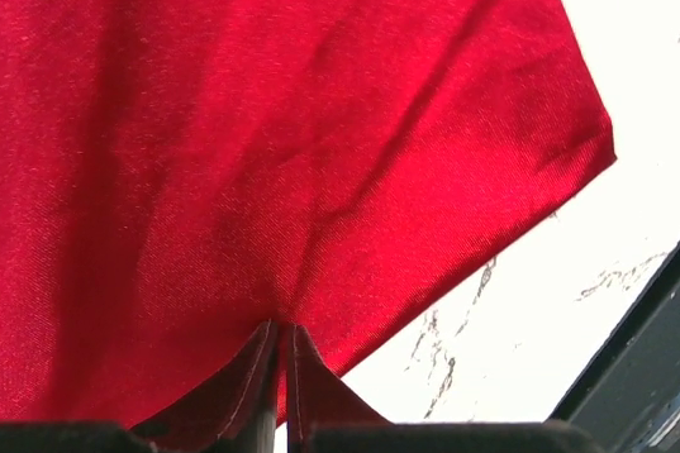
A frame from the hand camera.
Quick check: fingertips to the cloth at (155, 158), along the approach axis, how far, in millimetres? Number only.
16
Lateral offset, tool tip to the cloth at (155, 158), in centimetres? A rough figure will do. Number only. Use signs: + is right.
-3
